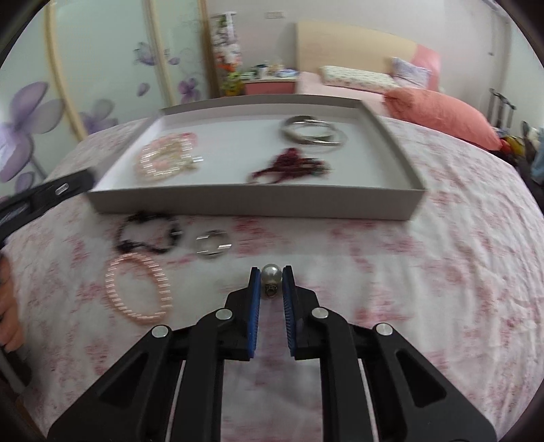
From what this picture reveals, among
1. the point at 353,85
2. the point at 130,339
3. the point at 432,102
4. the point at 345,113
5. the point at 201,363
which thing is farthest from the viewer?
the point at 353,85

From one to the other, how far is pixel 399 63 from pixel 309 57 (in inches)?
33.89

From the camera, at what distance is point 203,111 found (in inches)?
11.24

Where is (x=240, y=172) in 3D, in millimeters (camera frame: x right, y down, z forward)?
(-30, -46, 199)

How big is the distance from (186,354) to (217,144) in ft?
0.757

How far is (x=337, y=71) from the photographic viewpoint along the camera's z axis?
1353 millimetres

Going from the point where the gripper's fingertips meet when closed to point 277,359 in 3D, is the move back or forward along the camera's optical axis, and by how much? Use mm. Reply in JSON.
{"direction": "back", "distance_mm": 32}

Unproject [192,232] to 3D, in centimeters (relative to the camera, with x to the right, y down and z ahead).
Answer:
(-6.2, 0.9, 15.7)

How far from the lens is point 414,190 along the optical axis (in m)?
0.125

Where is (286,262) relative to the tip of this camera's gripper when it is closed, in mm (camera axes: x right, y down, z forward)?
(9, -9, 7)

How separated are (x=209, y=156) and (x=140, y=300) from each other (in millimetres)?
166

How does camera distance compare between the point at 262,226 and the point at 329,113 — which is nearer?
the point at 262,226

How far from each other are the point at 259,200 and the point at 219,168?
85 mm

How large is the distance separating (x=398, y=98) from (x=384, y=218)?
4.068 feet

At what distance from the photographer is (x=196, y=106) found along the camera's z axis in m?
0.282

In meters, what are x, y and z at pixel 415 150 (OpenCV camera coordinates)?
(0.195, -0.096, 0.225)

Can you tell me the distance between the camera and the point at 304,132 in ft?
0.799

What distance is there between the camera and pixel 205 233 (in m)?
0.155

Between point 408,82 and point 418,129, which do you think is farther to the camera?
point 408,82

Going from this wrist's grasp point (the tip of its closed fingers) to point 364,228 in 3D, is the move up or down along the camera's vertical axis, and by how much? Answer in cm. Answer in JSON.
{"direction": "up", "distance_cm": 3.0}

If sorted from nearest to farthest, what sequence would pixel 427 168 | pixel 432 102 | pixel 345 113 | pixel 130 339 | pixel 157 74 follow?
1. pixel 130 339
2. pixel 427 168
3. pixel 345 113
4. pixel 432 102
5. pixel 157 74

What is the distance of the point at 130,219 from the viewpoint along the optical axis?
0.163 m

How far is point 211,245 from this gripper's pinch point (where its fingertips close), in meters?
0.051

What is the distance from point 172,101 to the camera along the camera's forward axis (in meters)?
1.247

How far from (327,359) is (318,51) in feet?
7.058

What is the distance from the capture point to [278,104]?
275mm

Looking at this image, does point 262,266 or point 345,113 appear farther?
point 345,113
